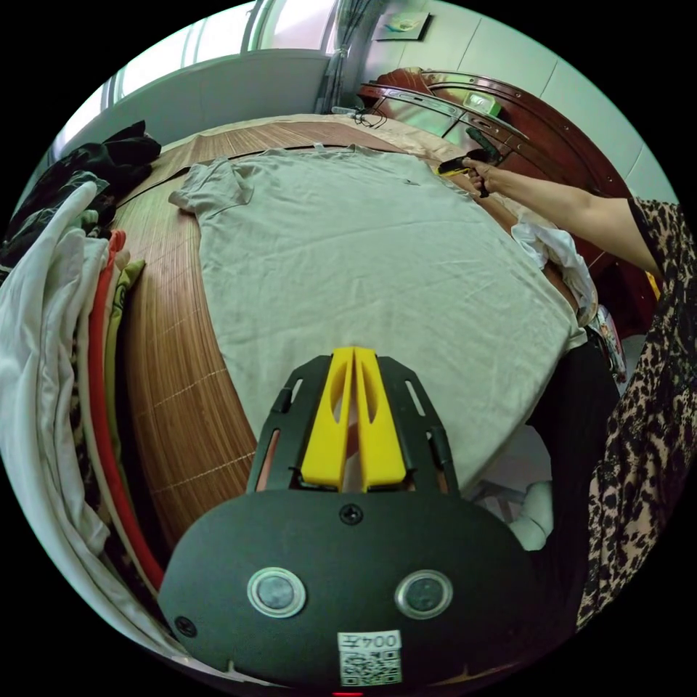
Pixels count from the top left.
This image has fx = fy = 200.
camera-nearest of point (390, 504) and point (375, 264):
point (390, 504)
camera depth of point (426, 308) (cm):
23.4
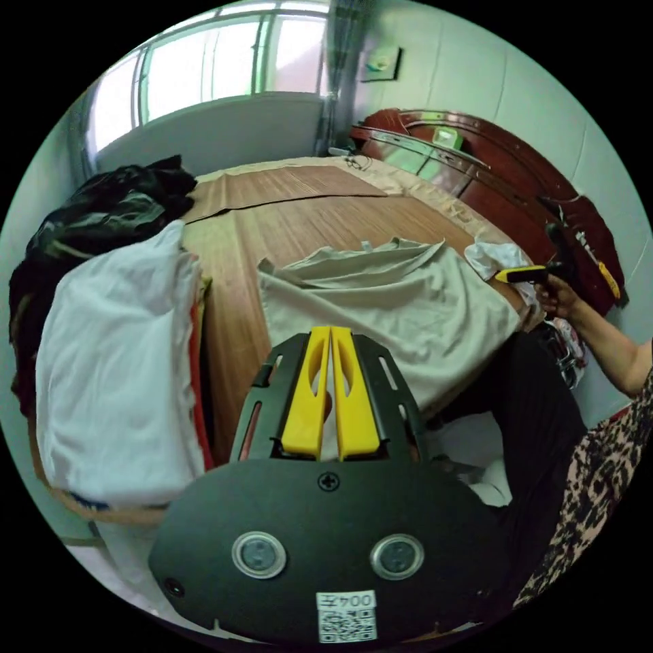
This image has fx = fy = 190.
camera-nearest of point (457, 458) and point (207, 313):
point (207, 313)
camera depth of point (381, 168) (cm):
109.2
